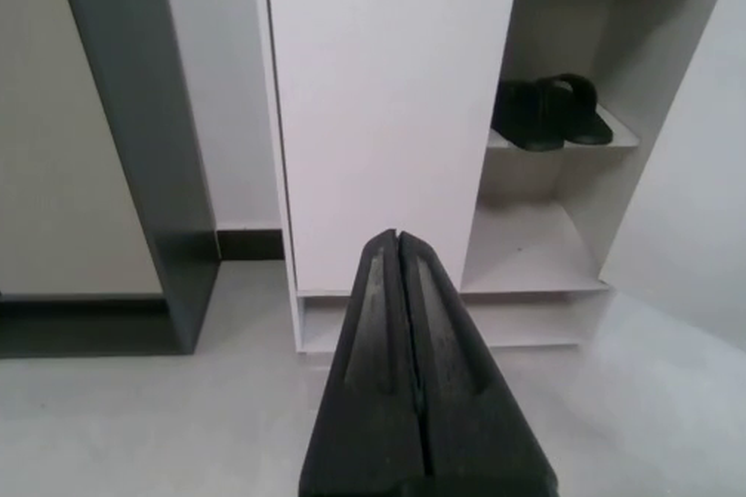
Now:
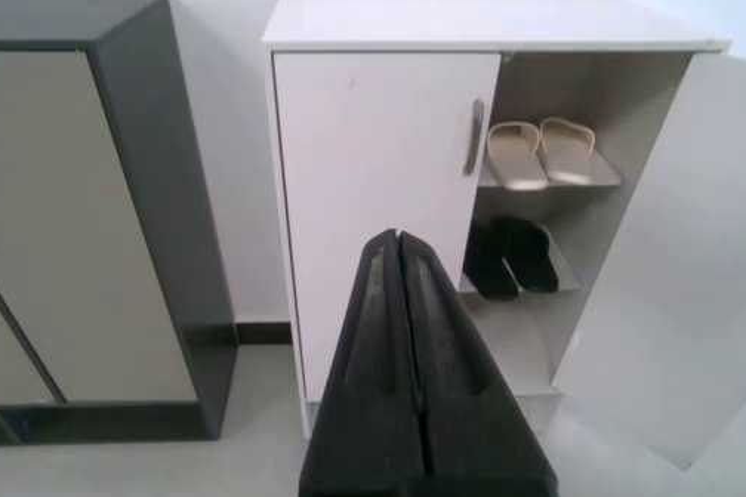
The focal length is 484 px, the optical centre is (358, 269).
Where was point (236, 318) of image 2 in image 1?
[217, 225]
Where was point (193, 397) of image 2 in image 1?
[158, 290]
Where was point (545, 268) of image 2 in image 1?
[593, 121]
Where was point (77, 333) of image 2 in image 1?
[4, 191]
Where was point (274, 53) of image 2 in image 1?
out of view
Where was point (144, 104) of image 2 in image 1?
out of view
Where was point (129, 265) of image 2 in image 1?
[62, 80]
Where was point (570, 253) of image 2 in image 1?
[622, 109]
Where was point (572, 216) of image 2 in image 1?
[624, 63]
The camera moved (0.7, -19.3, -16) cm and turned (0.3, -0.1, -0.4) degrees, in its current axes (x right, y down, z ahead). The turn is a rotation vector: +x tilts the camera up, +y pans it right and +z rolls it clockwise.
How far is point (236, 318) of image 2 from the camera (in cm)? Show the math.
Same point in image 1: (217, 225)
Lens distortion: small
With the camera's turn undone = (217, 225) rotated by (-0.3, 0.1, 0.4) degrees = (218, 227)
Parallax in y = 227 - 318 = -91 px
Pixels from centre = 227 - 269 = -42 px
Depth = (focal length · move down - pixels from centre · move ahead) / parallax = (484 · (-19.3) - (-42) · (-16)) / (-91) = (-9341.2 - 672) / (-91) = -10013.2 / (-91) = 110.0 cm
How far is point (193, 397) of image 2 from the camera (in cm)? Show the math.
Same point in image 1: (158, 290)
Lens distortion: small
With the camera's turn undone = (158, 290) rotated by (-0.3, 0.1, 0.4) degrees = (159, 291)
Parallax in y = 291 - 397 = -106 px
Pixels from centre = 291 - 269 = 22 px
Depth = (focal length · move down - pixels from centre · move ahead) / parallax = (484 · (-19.3) - 22 · (-16)) / (-106) = (-9341.2 - (-352)) / (-106) = -8989.2 / (-106) = 84.8 cm
